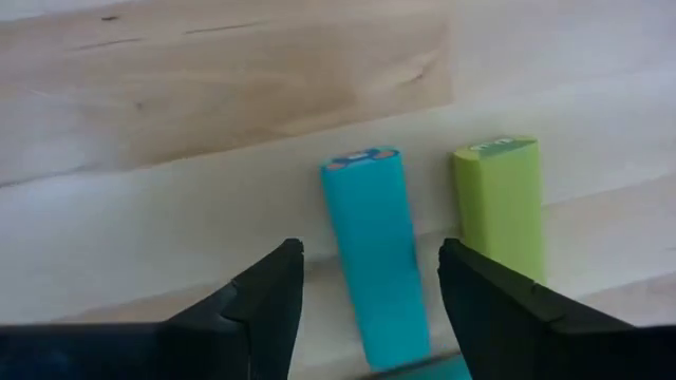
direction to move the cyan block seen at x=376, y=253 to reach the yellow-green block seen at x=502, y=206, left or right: right
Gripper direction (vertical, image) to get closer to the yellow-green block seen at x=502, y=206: up.
